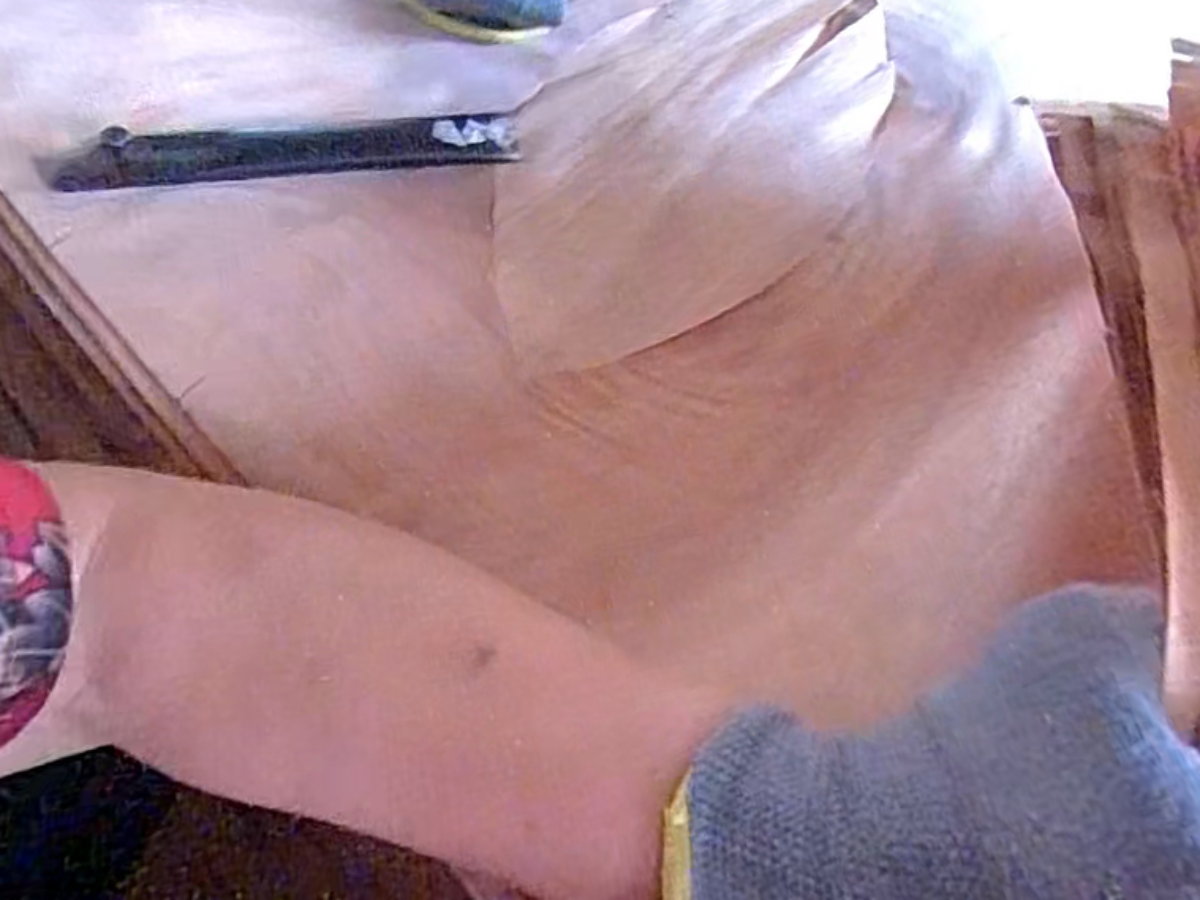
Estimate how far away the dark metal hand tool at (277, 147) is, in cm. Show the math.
Opposite edges: (36, 165), (516, 134)
True size across the line of sight ≈ 17.5 cm
Apparent size = √((516 − 36)² + (165 − 134)²) = 481 px
Focal length ≈ 920 px
Distance = focal length × true size / apparent size = 920 × 17.5 / 481 = 33.5 cm
